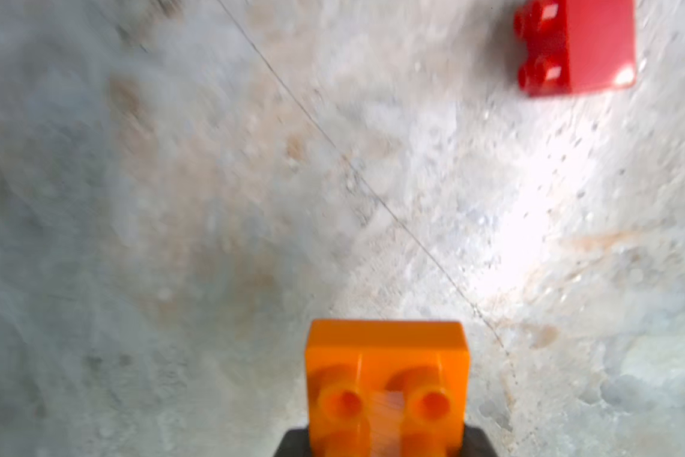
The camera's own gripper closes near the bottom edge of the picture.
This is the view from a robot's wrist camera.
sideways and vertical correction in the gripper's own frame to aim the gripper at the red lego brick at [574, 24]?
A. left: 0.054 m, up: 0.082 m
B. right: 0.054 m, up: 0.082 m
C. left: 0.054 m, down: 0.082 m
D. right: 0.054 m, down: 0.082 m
B
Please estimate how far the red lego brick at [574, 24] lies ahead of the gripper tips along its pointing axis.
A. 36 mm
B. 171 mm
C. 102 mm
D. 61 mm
D
